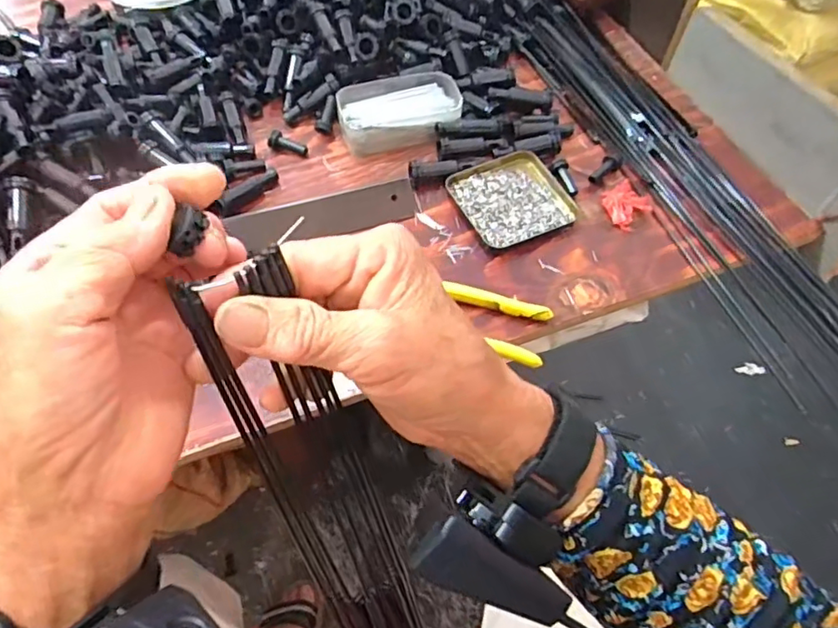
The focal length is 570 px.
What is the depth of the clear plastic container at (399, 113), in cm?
57.6
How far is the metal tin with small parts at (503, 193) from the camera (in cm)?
52.8
